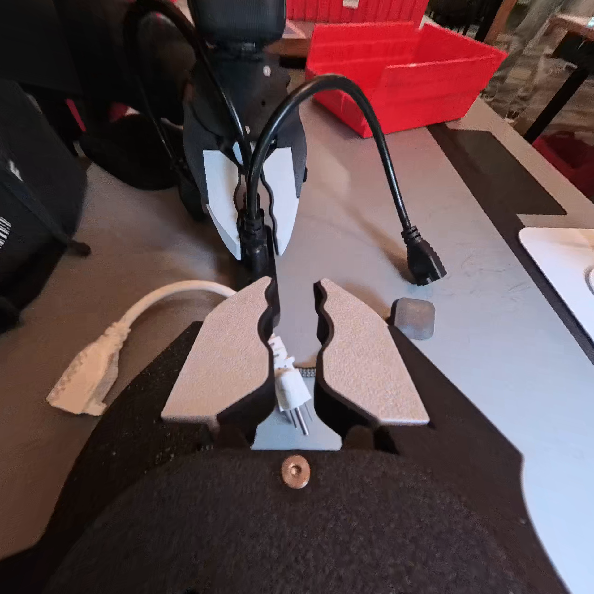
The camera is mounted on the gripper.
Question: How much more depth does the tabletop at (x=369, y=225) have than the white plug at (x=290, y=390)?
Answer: about 14.5 centimeters

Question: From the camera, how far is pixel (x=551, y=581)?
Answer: about 4.0 centimeters

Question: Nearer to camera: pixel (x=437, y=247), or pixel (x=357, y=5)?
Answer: pixel (x=437, y=247)

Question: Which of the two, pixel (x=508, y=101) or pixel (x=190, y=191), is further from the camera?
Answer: pixel (x=508, y=101)

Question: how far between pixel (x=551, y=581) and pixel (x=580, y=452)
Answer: about 25.9 centimeters

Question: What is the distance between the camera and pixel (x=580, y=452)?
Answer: about 20.0 centimeters

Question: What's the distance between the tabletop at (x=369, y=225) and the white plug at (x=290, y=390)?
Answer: about 23.9 centimeters

